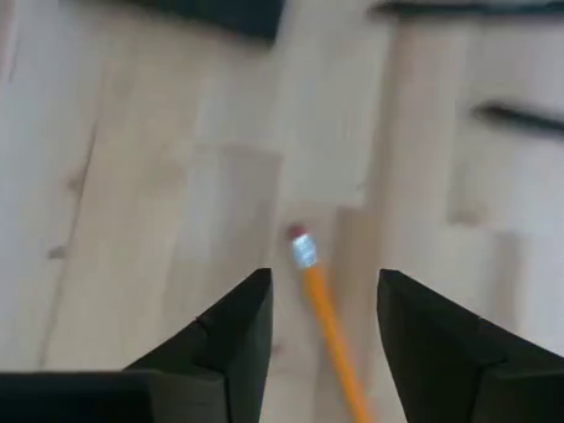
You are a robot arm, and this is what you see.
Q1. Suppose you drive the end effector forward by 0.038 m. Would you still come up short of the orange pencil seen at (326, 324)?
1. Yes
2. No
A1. 1. Yes

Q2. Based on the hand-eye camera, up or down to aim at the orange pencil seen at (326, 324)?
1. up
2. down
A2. 2. down

